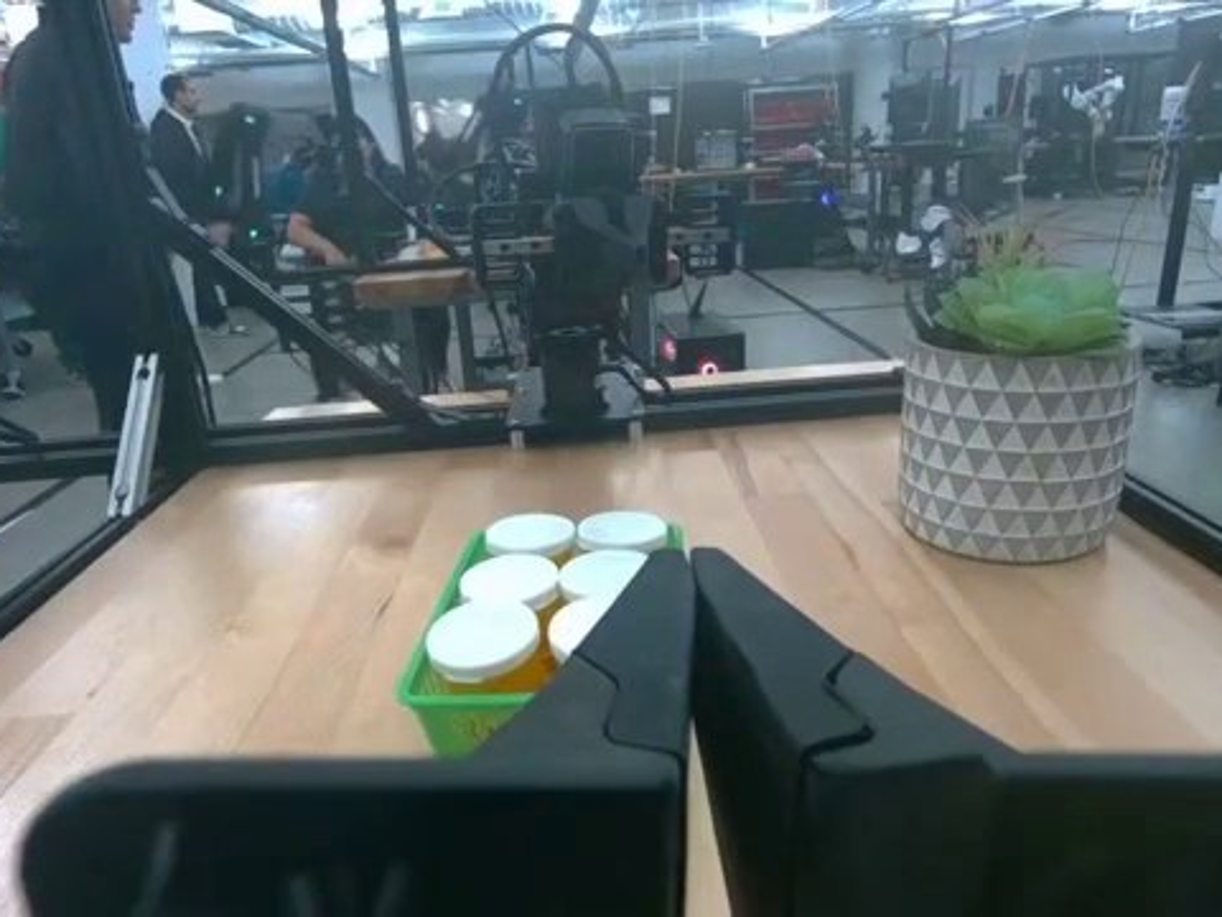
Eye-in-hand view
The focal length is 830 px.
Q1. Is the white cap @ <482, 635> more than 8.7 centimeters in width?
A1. no

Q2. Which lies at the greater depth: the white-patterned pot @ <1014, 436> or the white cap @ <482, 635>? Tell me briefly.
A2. The white-patterned pot is further away.

